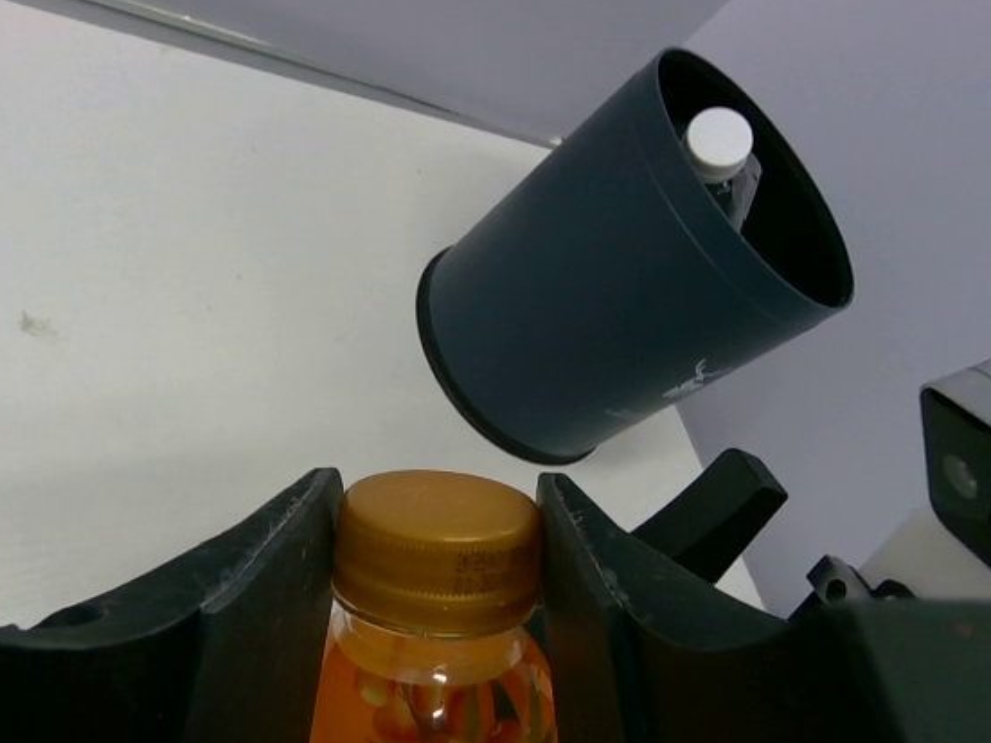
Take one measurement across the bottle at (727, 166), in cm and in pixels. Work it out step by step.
Physical size ≈ 3.1 cm
Opposite edges: (703, 179), (752, 154)
Size in pixels = sqrt((752 - 703)^2 + (179 - 154)^2) = 55 px
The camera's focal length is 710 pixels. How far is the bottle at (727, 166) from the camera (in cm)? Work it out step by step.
Depth = focal length * physical size / size in pixels = 710 * 3.1 / 55 = 40.0 cm
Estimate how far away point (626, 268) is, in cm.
45.3
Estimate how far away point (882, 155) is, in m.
0.68
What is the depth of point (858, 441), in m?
0.70
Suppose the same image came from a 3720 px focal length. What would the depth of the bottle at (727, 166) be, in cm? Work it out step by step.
Depth = focal length * physical size / size in pixels = 3720 * 3.1 / 55 = 209.7 cm
